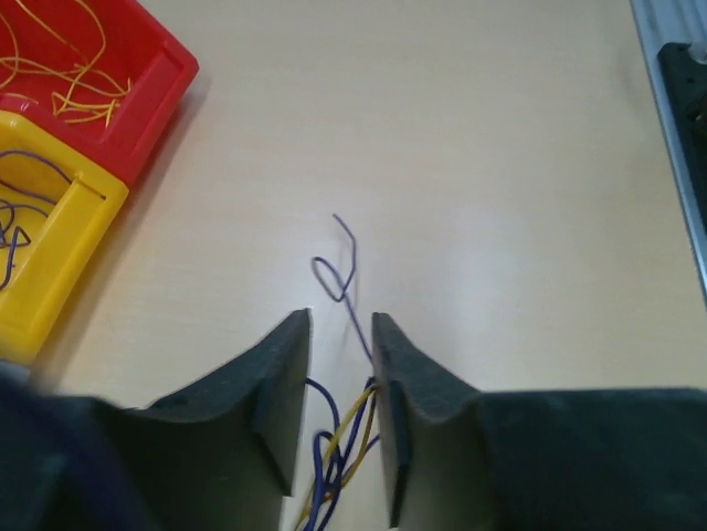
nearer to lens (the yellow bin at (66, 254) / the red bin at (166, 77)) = The yellow bin.
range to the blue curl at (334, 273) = 11 inches.
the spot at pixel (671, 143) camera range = 14 inches.
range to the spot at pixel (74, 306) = 11 inches.
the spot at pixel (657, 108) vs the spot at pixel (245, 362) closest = The spot at pixel (245, 362).
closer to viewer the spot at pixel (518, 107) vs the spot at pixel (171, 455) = The spot at pixel (171, 455).
